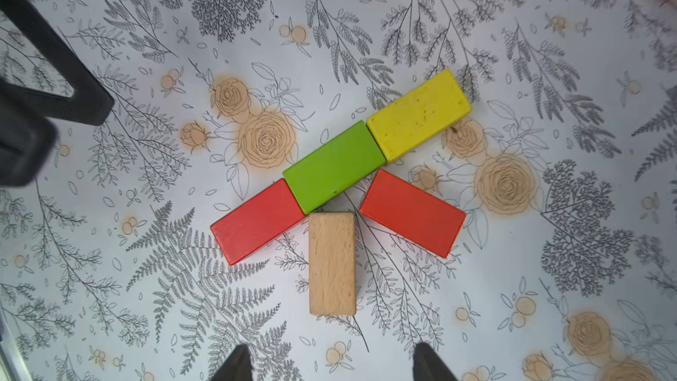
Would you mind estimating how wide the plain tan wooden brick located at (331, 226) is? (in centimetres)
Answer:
It measures about 2.9 centimetres.
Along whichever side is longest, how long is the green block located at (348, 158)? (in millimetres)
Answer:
That's around 60 millimetres.
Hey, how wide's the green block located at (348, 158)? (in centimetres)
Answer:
About 2.9 centimetres across.
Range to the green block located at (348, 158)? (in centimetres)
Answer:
That's 18.9 centimetres.
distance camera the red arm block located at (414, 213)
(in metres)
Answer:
It's about 0.184 metres away.
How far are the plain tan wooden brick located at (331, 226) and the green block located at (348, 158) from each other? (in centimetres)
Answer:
About 4.2 centimetres, straight-line.
